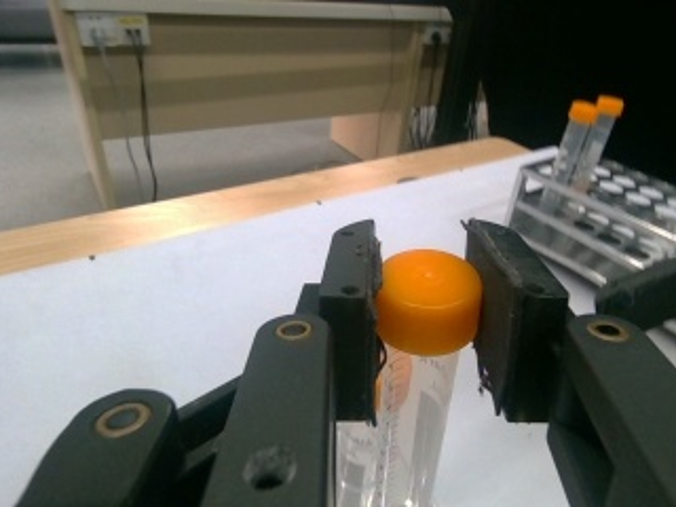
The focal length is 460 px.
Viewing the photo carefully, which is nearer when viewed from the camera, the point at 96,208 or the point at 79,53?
the point at 79,53

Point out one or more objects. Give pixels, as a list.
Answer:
- clear tube (406, 423)

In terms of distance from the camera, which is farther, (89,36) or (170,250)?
(89,36)

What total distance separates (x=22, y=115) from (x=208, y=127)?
1.610 m

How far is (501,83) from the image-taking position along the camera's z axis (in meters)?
1.444

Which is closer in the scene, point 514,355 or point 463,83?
point 514,355

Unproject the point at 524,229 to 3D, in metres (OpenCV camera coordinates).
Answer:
(0.169, -0.022, 0.402)

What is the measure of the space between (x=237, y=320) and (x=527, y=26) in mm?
1361

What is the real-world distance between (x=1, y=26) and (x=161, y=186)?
2.247m

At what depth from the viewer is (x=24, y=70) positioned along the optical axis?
10.490ft

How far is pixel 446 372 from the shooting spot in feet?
0.296

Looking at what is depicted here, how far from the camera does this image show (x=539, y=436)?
24.6 cm

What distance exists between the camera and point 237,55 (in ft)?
4.839

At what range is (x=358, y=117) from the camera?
2113 millimetres

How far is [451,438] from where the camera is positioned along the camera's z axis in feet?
0.801

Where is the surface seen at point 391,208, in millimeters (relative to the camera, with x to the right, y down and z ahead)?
(55, -45, 457)

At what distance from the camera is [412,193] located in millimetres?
487

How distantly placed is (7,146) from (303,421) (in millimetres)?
2658
